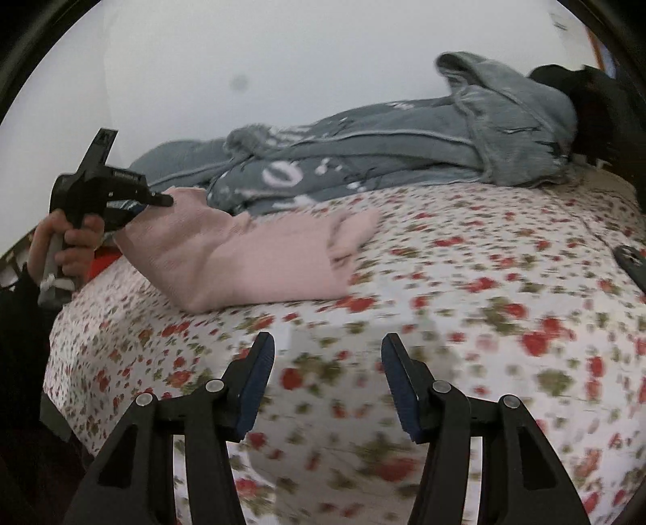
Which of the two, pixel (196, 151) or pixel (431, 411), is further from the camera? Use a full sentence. Of pixel (196, 151) and pixel (431, 411), the one farther from the camera is pixel (196, 151).
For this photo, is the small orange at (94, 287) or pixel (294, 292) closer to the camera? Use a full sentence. This photo doesn't show any small orange.
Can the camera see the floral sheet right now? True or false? true
